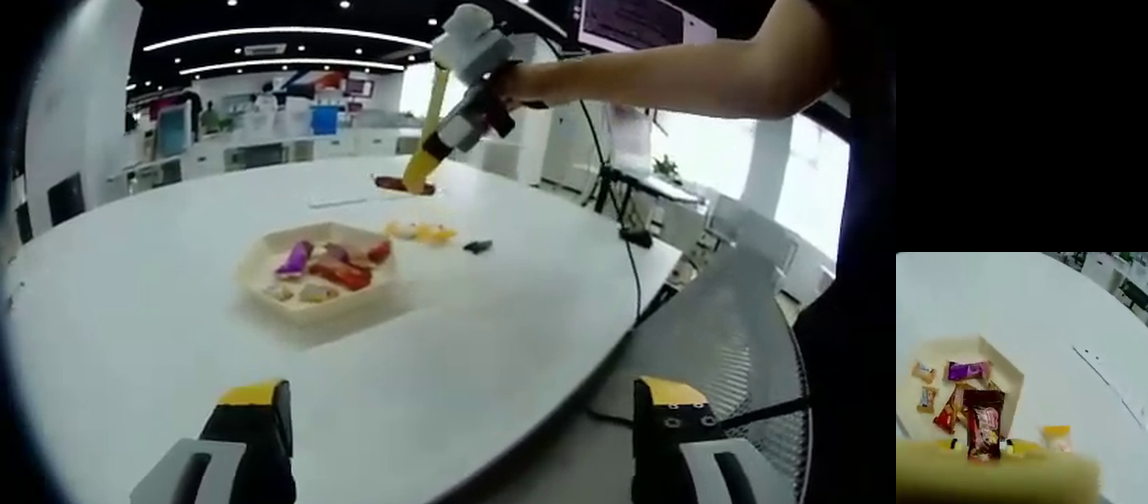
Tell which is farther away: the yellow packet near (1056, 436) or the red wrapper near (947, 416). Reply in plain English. The yellow packet, I'd say.
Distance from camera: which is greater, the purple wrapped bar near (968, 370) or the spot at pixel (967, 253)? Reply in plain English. That would be the spot at pixel (967, 253).
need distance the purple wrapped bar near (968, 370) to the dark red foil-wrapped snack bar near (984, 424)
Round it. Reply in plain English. My estimate is 0.15 m.
